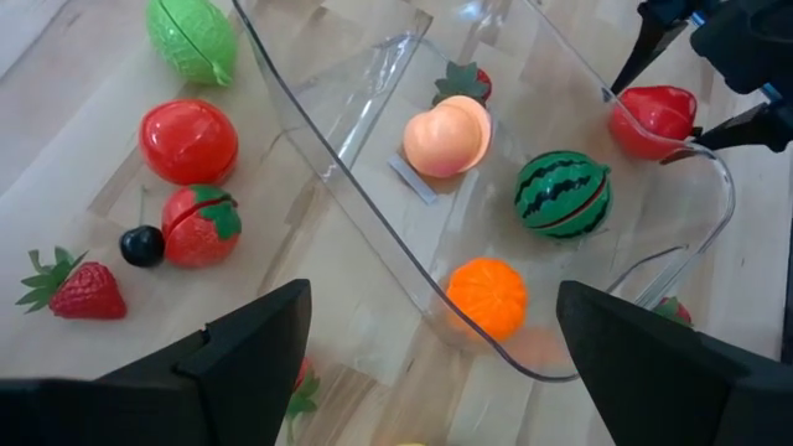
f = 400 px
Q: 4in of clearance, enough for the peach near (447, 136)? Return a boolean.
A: true
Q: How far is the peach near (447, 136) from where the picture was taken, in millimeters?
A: 262mm
